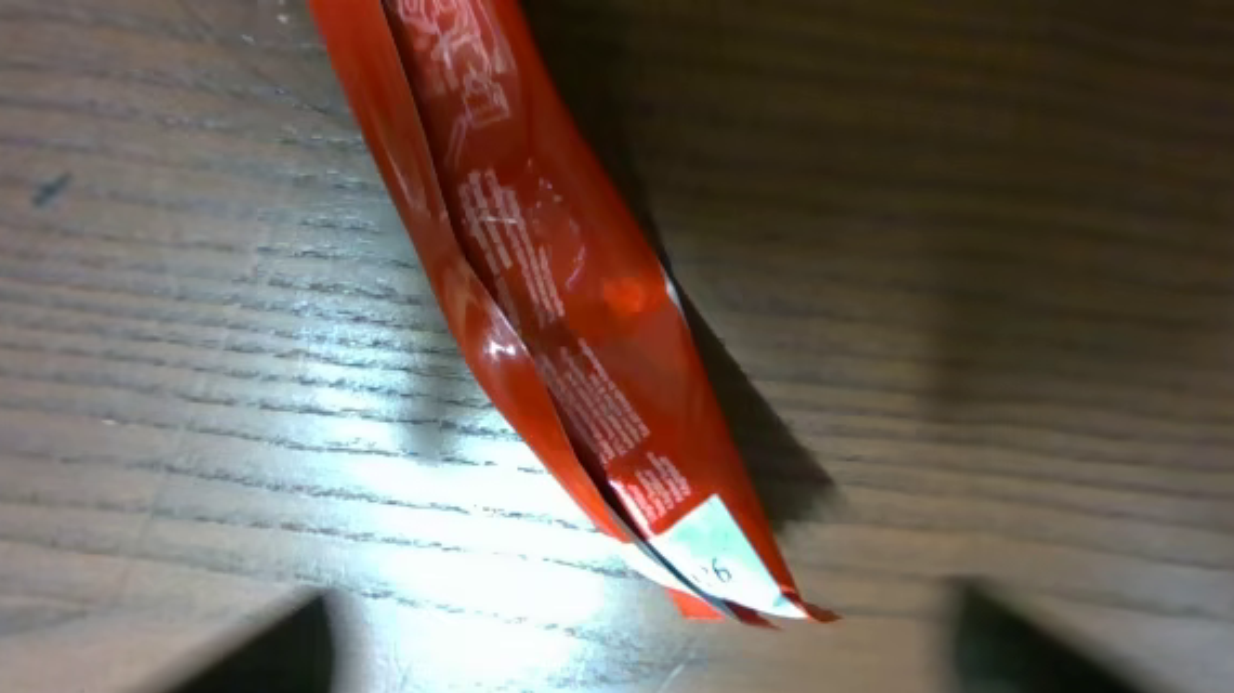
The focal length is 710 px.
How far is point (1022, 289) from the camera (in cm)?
10.8
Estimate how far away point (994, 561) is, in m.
0.129
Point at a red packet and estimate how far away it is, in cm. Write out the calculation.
Pixel: (540, 260)
Edges: (469, 360), (658, 265)
Apparent span = sqrt((658 - 469)**2 + (360 - 265)**2) = 212 px
Real span ~ 2.9 cm
Depth = focal length * real span / apparent span = 710 * 2.9 / 212 = 9.7 cm
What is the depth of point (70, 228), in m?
0.099
